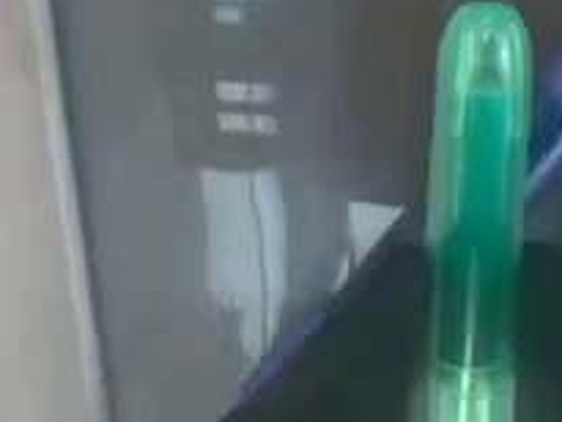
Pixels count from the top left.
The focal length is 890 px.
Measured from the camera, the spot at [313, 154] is 12.9 cm away.
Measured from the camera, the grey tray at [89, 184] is 13.8 cm away.
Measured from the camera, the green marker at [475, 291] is 9.9 cm away.
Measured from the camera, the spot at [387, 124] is 12.5 cm away.
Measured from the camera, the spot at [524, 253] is 10.1 cm away.
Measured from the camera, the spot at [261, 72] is 12.6 cm away.
